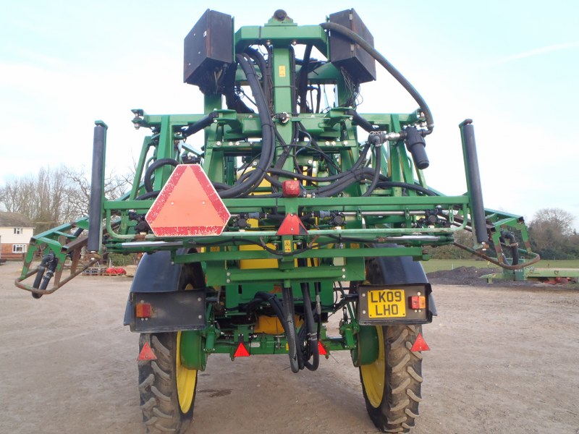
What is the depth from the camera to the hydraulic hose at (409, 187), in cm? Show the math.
Opposite edges: (377, 184), (434, 192)
Physical size across the view ≈ 32.2 cm
Apparent size = sqrt((434 - 377)^2 + (192 - 184)^2) = 58 px
Focal length ≈ 470 px
Depth = focal length * physical size / apparent size = 470 * 32.2 / 58 = 260.9 cm
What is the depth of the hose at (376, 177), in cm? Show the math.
Opposite edges: (377, 133), (370, 194)
Physical size across the view ≈ 32.4 cm
Apparent size = sqrt((377 - 370)^2 + (194 - 133)^2) = 61 px
Depth = focal length * physical size / apparent size = 470 * 32.4 / 61 = 249.6 cm
